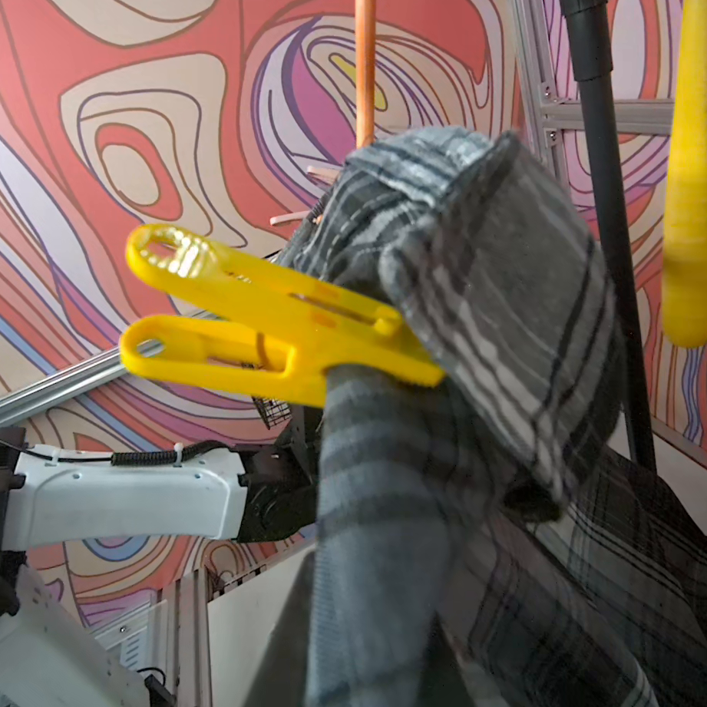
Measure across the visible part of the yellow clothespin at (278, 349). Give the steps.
Actual size ≈ 2.4 cm
Endpoints: (270, 398), (292, 270)
Size in the image = √((292 − 270)² + (398 − 270)²) = 130 px
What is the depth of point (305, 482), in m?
0.479
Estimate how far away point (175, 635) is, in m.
0.737
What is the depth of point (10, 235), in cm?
62.7
